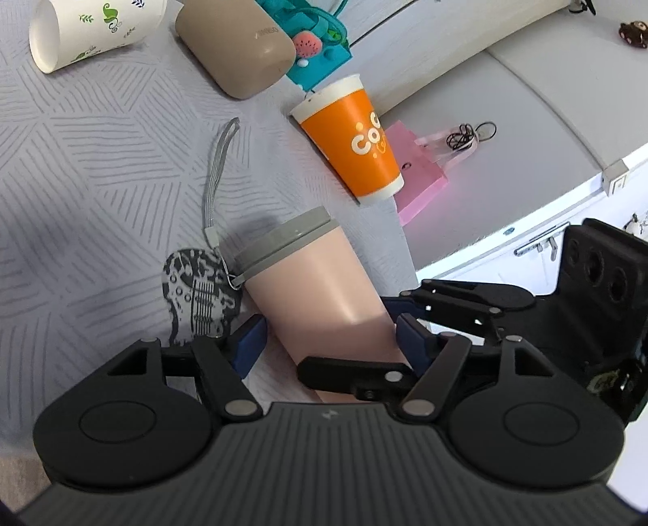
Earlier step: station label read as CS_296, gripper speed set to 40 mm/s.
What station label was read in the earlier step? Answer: CS_296
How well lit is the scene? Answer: Brightly and evenly lit
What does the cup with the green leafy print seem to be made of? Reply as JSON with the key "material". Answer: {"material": "paper"}
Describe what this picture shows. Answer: A black gripper reaches around a tumbler on a grey patterned cloth, with several cups and small bags nearby.
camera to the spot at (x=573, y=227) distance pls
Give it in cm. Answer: 14.6 centimetres
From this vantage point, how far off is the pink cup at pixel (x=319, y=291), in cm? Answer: 14.2 centimetres
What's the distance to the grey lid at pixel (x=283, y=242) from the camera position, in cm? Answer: 14.0 centimetres
